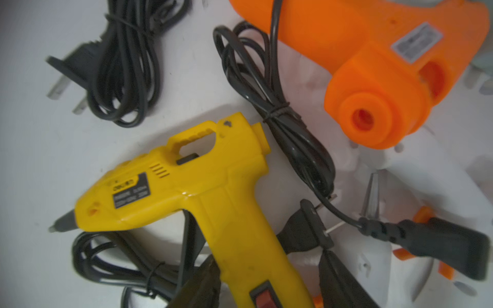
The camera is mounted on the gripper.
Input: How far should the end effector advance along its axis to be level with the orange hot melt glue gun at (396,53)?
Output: 1.4 centimetres
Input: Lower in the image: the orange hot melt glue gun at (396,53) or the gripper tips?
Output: The gripper tips
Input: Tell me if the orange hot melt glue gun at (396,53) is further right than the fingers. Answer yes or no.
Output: Yes
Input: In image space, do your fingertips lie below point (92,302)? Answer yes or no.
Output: No
